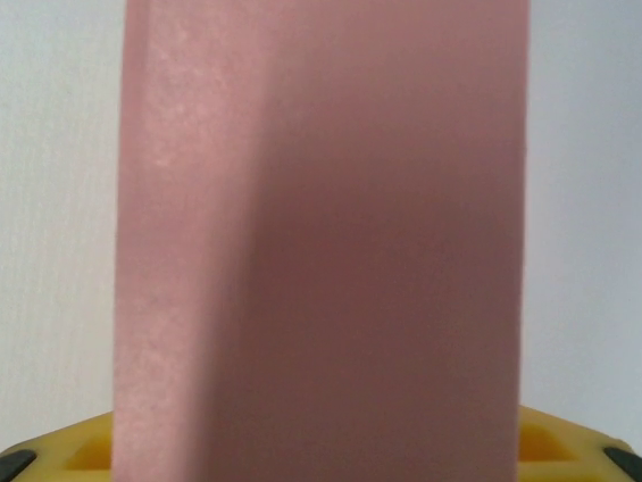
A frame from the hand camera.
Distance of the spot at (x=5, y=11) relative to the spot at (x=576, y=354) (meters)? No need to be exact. around 0.30 m
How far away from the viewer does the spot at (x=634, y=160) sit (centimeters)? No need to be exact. around 25 cm
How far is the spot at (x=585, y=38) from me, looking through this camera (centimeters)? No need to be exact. around 23 cm
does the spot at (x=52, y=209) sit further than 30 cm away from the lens no
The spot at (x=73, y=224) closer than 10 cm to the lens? no
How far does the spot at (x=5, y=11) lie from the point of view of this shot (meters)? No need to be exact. around 0.13 m
